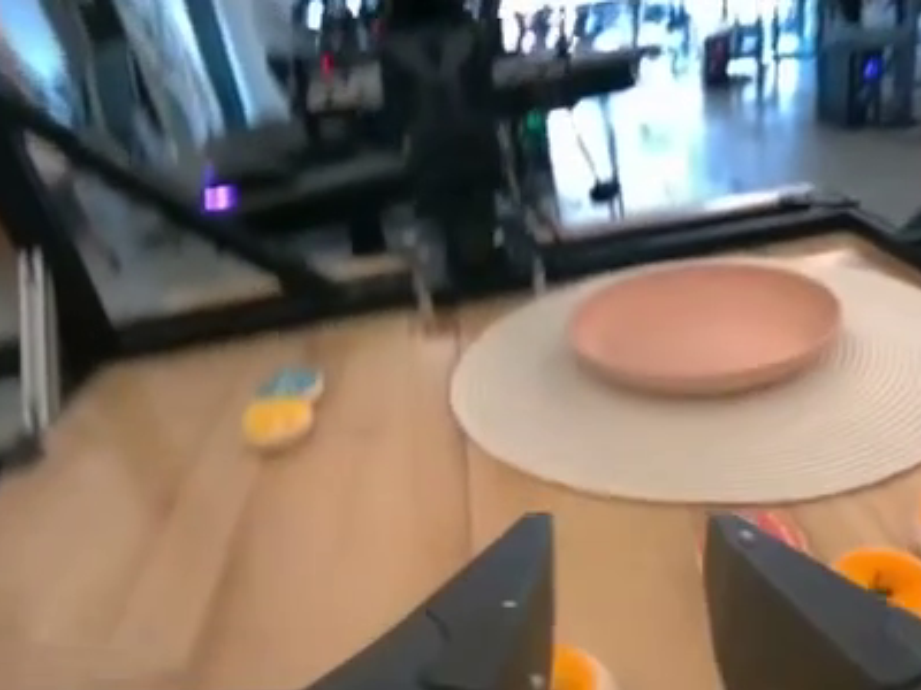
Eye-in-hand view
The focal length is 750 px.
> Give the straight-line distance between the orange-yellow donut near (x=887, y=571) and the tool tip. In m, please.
0.243
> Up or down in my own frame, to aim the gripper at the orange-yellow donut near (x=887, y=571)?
down
